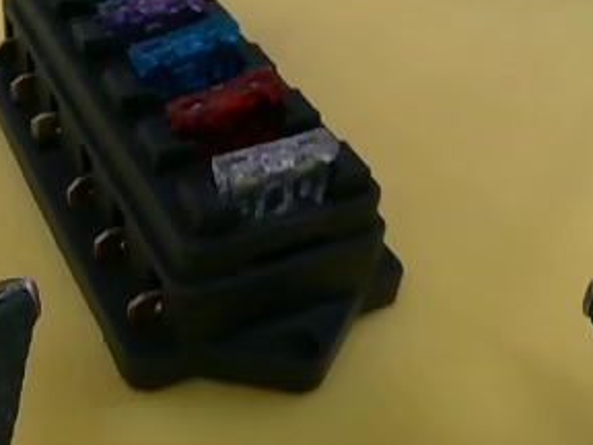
1. What's the 3D distance the small fuses at (229, 112) to pixel (138, 169) in centimeters?
That's roughly 1.7 centimetres.
2. Compute the depth of the small fuses at (229, 112) in camera coordinates. Report lengths in centimeters.
It's roughly 12.9 centimetres from the lens.
3. Depth estimate for pixel (75, 240), please. Report lengths in centimeters.
13.9 centimetres, roughly.
4. What's the as-the-crow-flies distance from pixel (167, 320) to pixel (202, 62) in centimeters?
About 4.5 centimetres.
